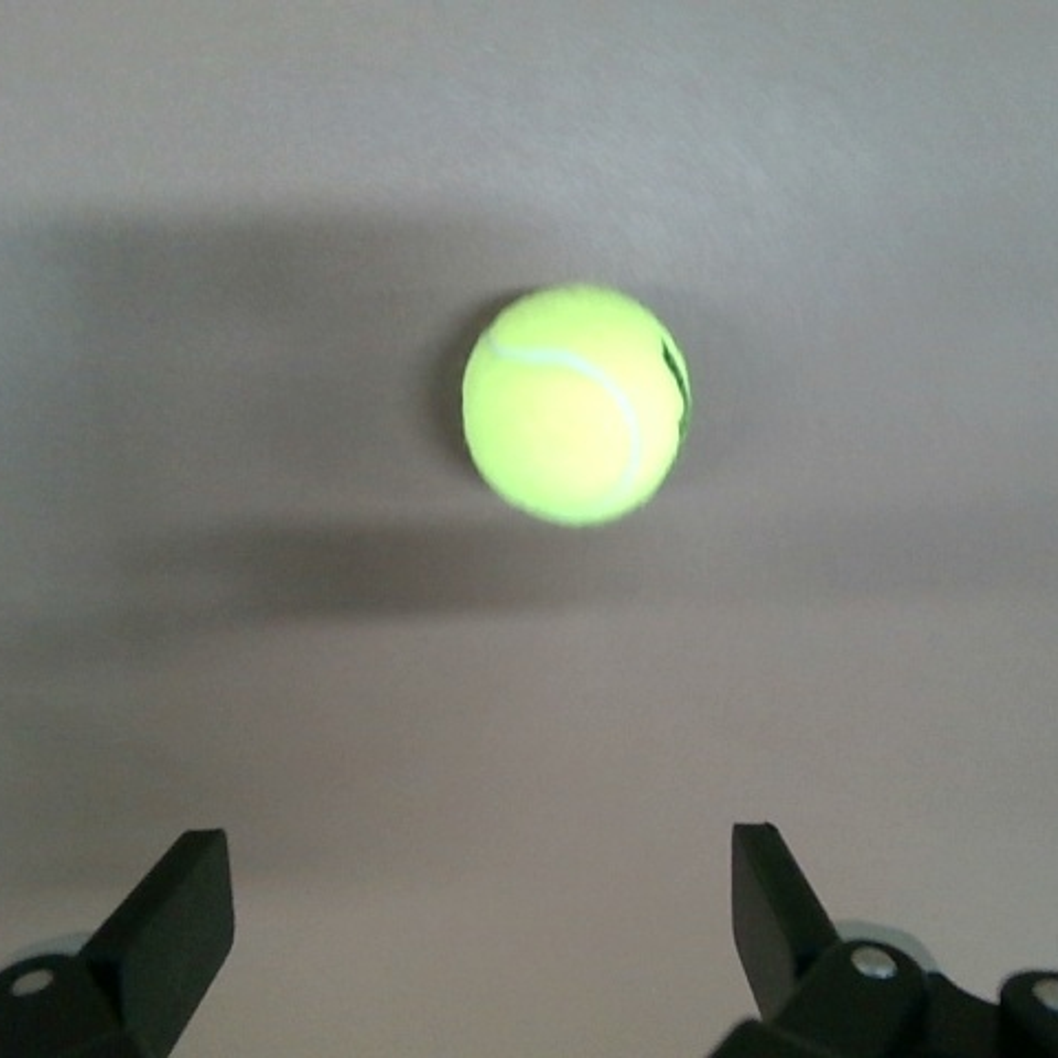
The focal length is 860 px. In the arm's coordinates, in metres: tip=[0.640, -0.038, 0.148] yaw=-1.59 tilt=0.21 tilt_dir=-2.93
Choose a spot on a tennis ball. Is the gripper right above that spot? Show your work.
Tennis ball: pixel (574, 375)
Where the gripper would land: (484, 574)
Gap right in the picture: about 0.026 m
Gap up in the picture: about 0.078 m
Picture right, in the arm's axes = (cos(yaw), sin(yaw)) = (cos(-1.59), sin(-1.59)) = (-0.019, -1.000)
Picture up, in the arm's axes = (-sin(yaw), cos(yaw)) = (1.000, -0.019)
Move = gap right * picture right + gap up * picture up = 0.026 * (-0.019, -1.000) + 0.078 * (1.000, -0.019) = (0.078, -0.027) m
Goal = tip + move = (0.640, -0.038) + (0.078, -0.027) = (0.718, -0.065) m
Length of the move = sqrt(0.078^2 + (-0.027)^2) = 0.083 m
Lined up (within 0.02 m)? 0.083 >= 0.02, so no
